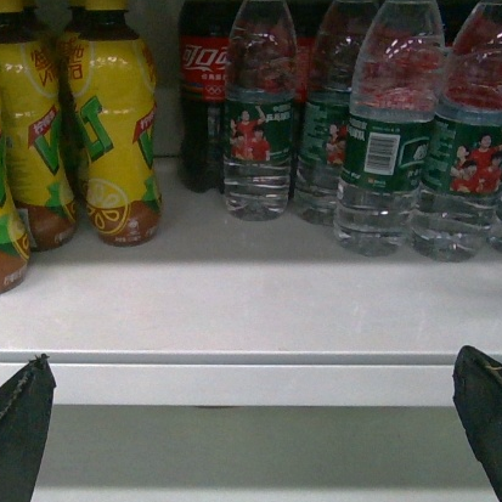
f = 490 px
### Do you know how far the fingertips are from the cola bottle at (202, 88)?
roughly 42.1 centimetres

